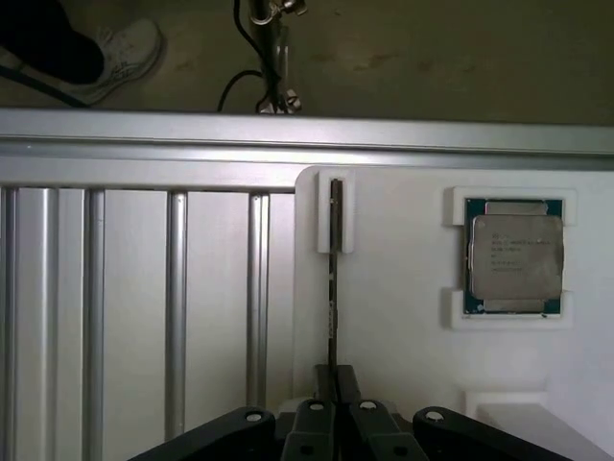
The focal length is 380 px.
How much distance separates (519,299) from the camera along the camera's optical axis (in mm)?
170

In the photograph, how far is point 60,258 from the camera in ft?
0.592

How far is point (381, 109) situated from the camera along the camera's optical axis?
1.040 metres

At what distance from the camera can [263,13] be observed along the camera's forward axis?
348mm

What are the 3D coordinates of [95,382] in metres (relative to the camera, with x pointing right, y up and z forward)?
(-0.102, -0.072, 0.182)

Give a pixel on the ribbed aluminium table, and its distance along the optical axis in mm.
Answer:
(145,287), 182 mm

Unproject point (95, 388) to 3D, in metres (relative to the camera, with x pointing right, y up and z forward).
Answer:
(-0.102, -0.075, 0.182)

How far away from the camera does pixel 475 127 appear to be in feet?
0.621

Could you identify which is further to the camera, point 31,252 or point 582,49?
point 582,49

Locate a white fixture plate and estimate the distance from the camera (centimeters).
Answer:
(403, 364), 18.1 centimeters

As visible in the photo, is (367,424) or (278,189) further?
(278,189)

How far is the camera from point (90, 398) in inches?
7.14

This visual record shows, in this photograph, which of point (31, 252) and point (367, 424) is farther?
point (31, 252)

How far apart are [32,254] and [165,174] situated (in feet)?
0.245

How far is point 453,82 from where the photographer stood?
105.5 cm

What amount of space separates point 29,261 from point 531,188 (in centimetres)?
24.3

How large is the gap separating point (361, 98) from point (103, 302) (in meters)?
0.982

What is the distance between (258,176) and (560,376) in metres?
0.177

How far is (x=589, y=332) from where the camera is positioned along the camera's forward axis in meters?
0.184
